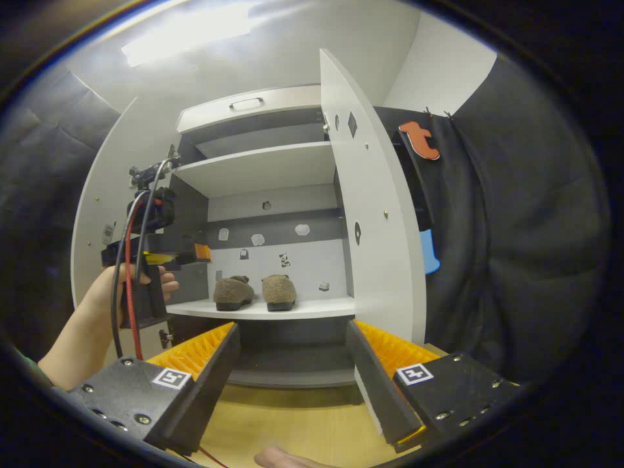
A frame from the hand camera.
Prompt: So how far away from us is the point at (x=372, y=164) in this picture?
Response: 9.2 inches.

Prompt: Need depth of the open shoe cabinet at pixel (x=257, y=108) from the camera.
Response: 21.0 inches.

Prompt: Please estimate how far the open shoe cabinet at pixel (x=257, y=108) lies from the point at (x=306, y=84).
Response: 8.5 inches.

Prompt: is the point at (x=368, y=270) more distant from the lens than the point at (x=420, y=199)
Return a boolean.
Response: False

